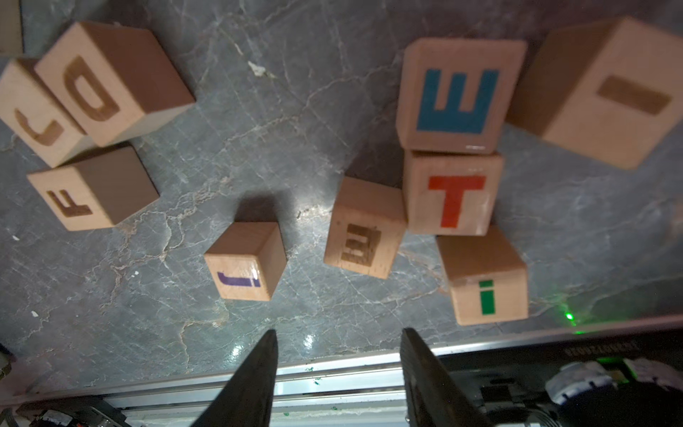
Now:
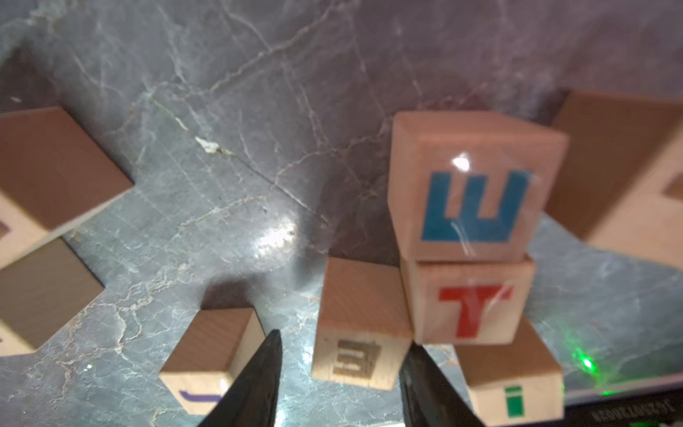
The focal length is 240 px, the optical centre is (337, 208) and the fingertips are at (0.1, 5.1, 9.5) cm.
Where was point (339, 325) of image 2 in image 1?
[350, 210]
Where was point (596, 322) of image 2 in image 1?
[570, 257]
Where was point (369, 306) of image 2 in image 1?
[374, 204]
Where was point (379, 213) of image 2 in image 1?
[388, 138]
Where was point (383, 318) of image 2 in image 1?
[384, 210]
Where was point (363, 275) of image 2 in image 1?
[371, 189]
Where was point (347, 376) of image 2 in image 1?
[352, 262]
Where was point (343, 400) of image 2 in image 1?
[345, 323]
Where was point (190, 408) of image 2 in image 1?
[223, 292]
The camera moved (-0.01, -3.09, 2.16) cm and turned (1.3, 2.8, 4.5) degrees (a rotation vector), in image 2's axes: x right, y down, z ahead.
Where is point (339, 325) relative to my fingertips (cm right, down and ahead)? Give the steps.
Match in image 1: (350, 210)
Lens distortion: small
With the camera's turn undone = (350, 210) rotated by (-1.3, -2.8, -4.5) degrees = (339, 215)
Shift in y = 215 - 325 = -110 px
Pixels from centre = 215 - 208 = 7 px
Depth = (focal length · move down - pixels from centre · move ahead) / shift = (240 · (-3.09) - 7 · 2.16) / (-110) = (-741.6 - 15.12) / (-110) = -756.72 / (-110) = 6.9 cm
Right of the camera ≈ 0.1 cm
Down from the camera ≈ 3.1 cm
From the fingertips = (right, down, depth) - fingertips = (0.1, 3.1, 6.9) - (0.1, 5.1, 9.5) = (0.0, -2.0, -2.6) cm
Between the fingers? no
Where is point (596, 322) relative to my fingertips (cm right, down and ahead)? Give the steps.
Match in image 1: (570, 257)
Lens distortion: small
With the camera's turn undone = (570, 257) rotated by (-1.3, -2.8, -4.5) degrees = (552, 243)
Shift in y = 243 - 322 = -79 px
Pixels from centre = 243 - 208 = 35 px
Depth = (focal length · move down - pixels from centre · move ahead) / shift = (240 · (-3.09) - 35 · 2.16) / (-79) = (-741.6 - 75.6) / (-79) = -817.2 / (-79) = 10.3 cm
Right of the camera ≈ 11.2 cm
Down from the camera ≈ 4.6 cm
From the fingertips = (right, down, depth) - fingertips = (11.2, 4.6, 10.3) - (0.1, 5.1, 9.5) = (11.1, -0.5, 0.8) cm
Between the fingers? no
